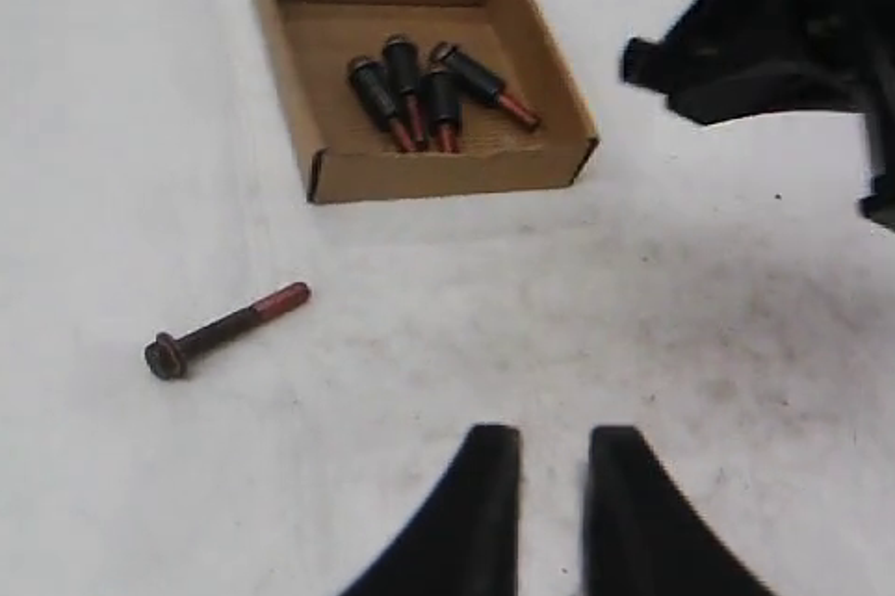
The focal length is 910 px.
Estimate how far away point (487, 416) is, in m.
0.411
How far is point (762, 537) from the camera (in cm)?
42.3
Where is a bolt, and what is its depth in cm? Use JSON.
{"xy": [169, 355], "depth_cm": 36.9}
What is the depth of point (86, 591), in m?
0.322
